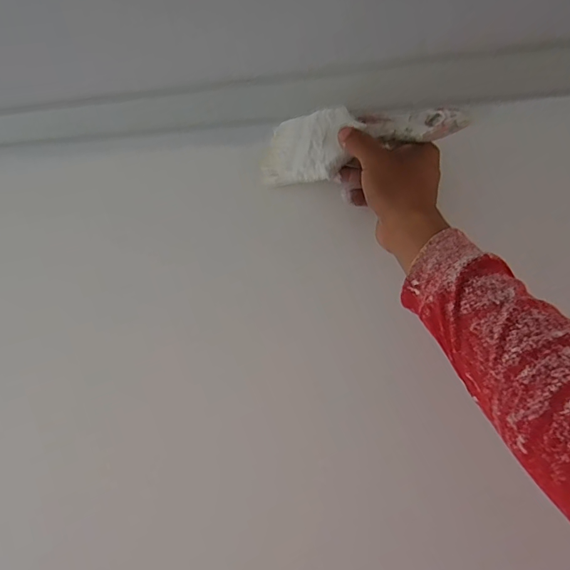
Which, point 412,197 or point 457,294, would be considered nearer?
point 457,294

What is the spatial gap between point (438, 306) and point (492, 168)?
0.237m

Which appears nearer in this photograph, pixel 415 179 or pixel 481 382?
pixel 481 382

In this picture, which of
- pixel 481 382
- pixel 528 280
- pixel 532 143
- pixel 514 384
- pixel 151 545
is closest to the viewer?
pixel 514 384

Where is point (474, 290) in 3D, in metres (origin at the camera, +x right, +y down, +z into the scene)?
(0.127, 0.003, 0.287)

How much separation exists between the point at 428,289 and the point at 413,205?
77 millimetres

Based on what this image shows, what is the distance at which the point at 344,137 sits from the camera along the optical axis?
1.301ft

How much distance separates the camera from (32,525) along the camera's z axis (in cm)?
72.5

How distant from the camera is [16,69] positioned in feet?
5.208

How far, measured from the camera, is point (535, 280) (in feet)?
1.479

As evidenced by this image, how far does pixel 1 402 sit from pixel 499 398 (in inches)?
32.70

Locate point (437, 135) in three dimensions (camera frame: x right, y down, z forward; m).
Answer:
(0.127, -0.124, 0.356)

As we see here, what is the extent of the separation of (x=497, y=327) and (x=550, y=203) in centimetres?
20.3

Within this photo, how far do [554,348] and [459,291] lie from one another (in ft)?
0.222

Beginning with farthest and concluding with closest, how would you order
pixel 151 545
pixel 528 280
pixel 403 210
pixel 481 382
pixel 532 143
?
pixel 151 545 > pixel 528 280 > pixel 532 143 > pixel 403 210 > pixel 481 382

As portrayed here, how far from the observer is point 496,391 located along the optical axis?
264 millimetres

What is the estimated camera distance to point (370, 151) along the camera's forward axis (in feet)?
1.211

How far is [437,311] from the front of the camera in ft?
1.012

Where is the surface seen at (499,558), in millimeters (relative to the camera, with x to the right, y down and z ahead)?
(267, 341, 532)

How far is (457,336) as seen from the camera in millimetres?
292

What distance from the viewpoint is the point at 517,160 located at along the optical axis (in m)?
0.426

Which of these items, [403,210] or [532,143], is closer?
[403,210]

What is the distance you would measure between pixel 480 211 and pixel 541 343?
0.921ft
